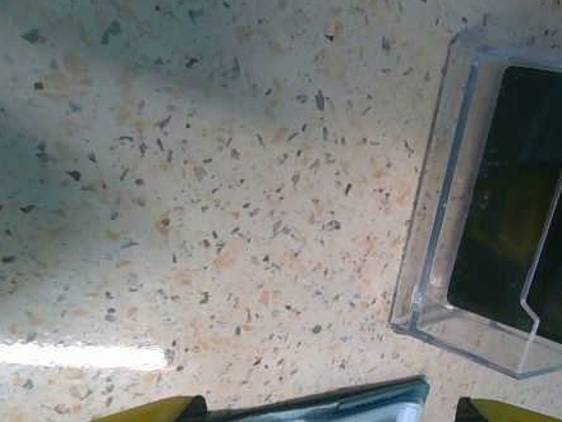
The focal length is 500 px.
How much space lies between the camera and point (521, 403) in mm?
291

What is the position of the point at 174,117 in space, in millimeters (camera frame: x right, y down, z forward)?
(-23, -21, 114)

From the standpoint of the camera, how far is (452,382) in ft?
0.76

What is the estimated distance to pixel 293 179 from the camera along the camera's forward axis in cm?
13.8

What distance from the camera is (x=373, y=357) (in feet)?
0.61

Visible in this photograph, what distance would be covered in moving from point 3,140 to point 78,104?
0.01 metres

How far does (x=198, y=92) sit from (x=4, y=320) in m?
0.06

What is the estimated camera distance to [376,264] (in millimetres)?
169

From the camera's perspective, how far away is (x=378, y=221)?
16.3 cm

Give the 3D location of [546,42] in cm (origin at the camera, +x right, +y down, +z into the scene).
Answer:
(10.0, -6.3, 18.2)

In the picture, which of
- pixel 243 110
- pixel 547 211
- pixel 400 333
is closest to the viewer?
pixel 243 110

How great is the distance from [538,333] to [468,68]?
3.81 inches

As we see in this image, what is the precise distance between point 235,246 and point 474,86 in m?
0.10

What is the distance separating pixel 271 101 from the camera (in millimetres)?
127

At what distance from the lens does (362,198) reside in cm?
15.5

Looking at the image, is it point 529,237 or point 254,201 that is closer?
point 254,201

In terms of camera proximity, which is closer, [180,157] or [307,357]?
[180,157]

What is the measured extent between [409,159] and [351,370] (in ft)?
0.26

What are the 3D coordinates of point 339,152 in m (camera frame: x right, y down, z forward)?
(0.017, -0.017, 0.144)

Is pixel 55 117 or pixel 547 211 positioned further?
pixel 547 211

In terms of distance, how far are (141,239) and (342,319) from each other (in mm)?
79

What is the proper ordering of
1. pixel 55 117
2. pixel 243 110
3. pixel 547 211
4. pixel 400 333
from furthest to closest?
pixel 400 333, pixel 547 211, pixel 243 110, pixel 55 117

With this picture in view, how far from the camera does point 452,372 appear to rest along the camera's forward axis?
227 millimetres
